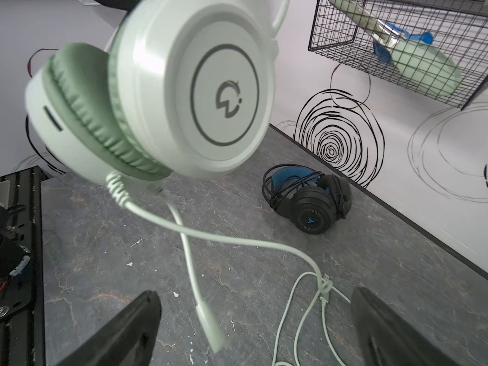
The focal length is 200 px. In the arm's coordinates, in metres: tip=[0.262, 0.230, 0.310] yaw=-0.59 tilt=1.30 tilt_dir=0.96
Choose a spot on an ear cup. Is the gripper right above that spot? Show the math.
Ear cup: at (75, 70)
Going straight down, the gripper lands: below the image
Offset right in the image ≈ -0.104 m
Offset up in the image ≈ 0.091 m
Image right, in the arm's axes = (cos(yaw), sin(yaw)) = (cos(-0.59), sin(-0.59)) = (0.831, -0.556)
Image up, in the arm's axes = (-sin(yaw), cos(yaw)) = (0.556, 0.831)
Move = offset right × image right + offset up × image up = -0.104 × (0.831, -0.556) + 0.091 × (0.556, 0.831) = (-0.036, 0.133) m
New position = tip + move = (0.262, 0.230) + (-0.036, 0.133) = (0.226, 0.363) m
Length of the move = √((-0.036)² + 0.133²) = 0.138 m
Lined up (within 0.02 m)? 0.138 ≥ 0.02, so no
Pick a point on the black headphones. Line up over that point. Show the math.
Black headphones: at (319, 203)
Going straight down, the gripper lands: below the image
Offset right in the image ≈ 0.150 m
Offset up in the image ≈ 0.242 m
Image right, in the arm's axes = (cos(yaw), sin(yaw)) = (cos(-0.59), sin(-0.59)) = (0.831, -0.556)
Image up, in the arm's axes = (-sin(yaw), cos(yaw)) = (0.556, 0.831)
Move = offset right × image right + offset up × image up = 0.150 × (0.831, -0.556) + 0.242 × (0.556, 0.831) = (0.259, 0.118) m
New position = tip + move = (0.262, 0.230) + (0.259, 0.118) = (0.521, 0.348) m
Length of the move = √(0.259² + 0.118²) = 0.285 m
Lined up already (within 0.02 m)? 0.285 ≥ 0.02, so no
